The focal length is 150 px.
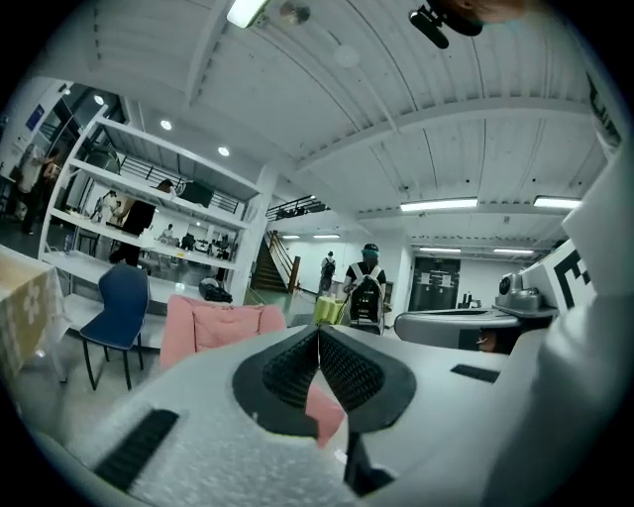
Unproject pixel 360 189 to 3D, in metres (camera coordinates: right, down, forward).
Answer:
(0.808, -1.161, 2.637)

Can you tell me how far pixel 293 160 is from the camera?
7.298 ft

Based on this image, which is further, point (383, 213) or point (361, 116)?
point (383, 213)

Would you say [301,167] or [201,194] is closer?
[201,194]

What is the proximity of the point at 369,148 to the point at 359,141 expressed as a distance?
322 millimetres

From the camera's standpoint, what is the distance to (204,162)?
1034 millimetres

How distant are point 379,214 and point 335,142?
1983 millimetres

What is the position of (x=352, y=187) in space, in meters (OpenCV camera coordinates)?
(0.657, -1.194, 2.639)

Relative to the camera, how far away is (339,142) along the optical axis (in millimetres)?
1626

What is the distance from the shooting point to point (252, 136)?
1736mm

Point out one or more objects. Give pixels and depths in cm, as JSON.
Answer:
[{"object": "cushion", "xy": [214, 327], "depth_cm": 60.0}]

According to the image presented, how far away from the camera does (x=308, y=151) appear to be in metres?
1.974

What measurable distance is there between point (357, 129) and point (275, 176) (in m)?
1.289

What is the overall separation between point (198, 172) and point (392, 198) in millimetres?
3032

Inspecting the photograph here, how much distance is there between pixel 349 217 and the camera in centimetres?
342.7

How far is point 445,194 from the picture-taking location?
1.997m

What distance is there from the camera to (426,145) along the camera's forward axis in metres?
1.317
